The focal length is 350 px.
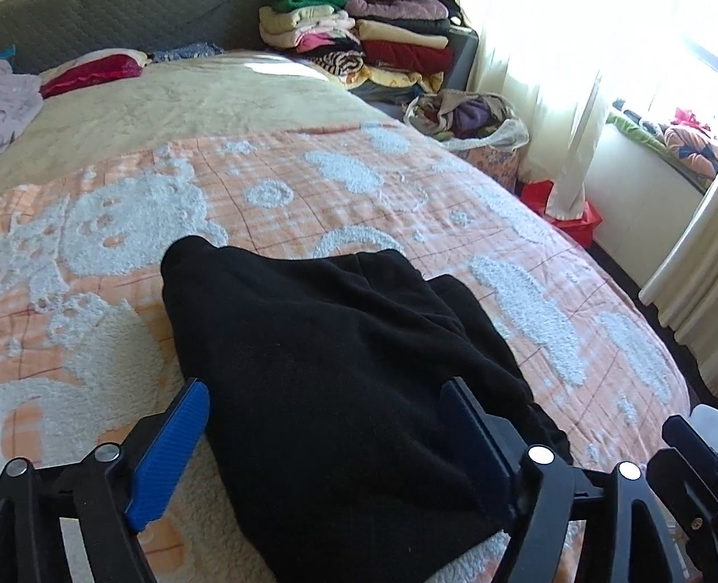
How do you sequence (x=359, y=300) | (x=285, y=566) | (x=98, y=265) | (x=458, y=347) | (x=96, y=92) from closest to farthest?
(x=285, y=566)
(x=458, y=347)
(x=359, y=300)
(x=98, y=265)
(x=96, y=92)

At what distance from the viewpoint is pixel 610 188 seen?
1.202 meters

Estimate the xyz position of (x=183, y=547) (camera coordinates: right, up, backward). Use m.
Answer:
(-0.095, -0.147, -0.139)

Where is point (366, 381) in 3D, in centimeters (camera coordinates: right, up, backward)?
(0.4, -4.6, -17.6)

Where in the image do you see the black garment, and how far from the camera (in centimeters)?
[323,387], 16.8 centimeters

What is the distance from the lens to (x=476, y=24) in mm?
1426

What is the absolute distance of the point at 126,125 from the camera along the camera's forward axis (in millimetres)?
553

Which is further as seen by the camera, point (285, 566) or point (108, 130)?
point (108, 130)

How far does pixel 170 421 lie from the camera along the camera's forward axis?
7.9cm

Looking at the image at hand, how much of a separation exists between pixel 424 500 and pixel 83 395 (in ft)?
0.773

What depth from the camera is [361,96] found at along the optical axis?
1.435m

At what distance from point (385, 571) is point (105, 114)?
3.228ft

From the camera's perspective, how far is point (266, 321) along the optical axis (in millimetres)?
199

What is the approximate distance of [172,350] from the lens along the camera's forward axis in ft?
0.763

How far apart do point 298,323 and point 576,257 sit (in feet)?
1.455

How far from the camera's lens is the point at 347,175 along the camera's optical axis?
1.567 ft

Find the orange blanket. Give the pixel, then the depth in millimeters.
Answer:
(517, 209), 516 millimeters

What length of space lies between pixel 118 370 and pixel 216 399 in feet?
0.388

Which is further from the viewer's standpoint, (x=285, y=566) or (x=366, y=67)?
(x=366, y=67)
